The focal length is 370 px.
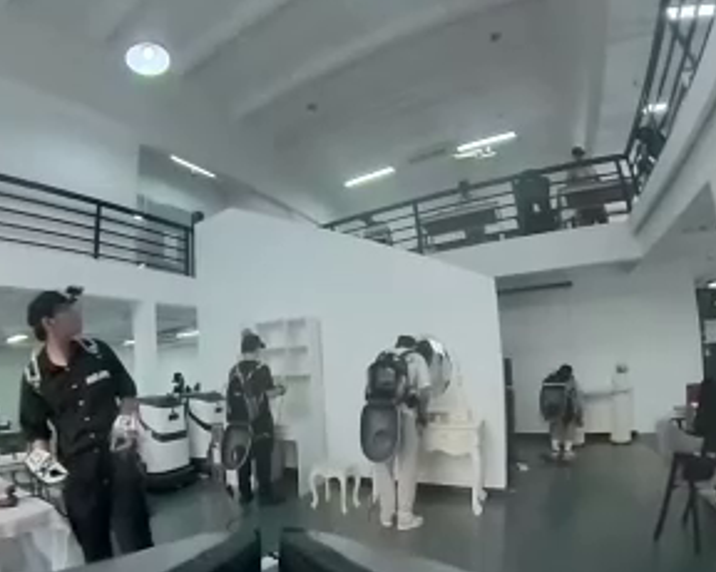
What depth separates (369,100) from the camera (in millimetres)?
6682

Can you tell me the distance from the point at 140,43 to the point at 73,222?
230.3 cm

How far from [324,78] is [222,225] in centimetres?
314.9

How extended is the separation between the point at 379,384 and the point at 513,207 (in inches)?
148.32

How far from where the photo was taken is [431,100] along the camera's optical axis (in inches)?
265.76

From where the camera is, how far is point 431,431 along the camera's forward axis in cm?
317.8

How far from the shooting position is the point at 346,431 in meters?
3.900

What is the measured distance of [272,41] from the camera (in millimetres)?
5276

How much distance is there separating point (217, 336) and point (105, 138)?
3.333m

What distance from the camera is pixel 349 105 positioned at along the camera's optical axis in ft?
22.144

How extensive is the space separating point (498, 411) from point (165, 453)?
349.6cm

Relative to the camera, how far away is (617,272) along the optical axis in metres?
5.107

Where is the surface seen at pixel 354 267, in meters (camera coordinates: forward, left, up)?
(4.151, 0.037, 0.204)

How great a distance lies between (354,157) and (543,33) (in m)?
4.416

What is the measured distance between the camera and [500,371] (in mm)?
3462

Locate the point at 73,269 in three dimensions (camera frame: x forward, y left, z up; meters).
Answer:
(3.539, 3.215, 0.282)

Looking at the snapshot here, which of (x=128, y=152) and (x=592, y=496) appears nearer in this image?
(x=592, y=496)

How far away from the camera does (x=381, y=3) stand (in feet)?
16.076

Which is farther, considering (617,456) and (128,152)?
(128,152)

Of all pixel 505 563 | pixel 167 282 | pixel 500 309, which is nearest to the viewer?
pixel 505 563

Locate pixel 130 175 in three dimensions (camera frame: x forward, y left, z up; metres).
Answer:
(4.763, 3.199, 1.714)

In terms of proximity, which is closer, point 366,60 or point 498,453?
point 498,453

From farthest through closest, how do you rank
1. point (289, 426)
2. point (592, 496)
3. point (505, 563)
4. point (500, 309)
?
point (500, 309) → point (289, 426) → point (592, 496) → point (505, 563)
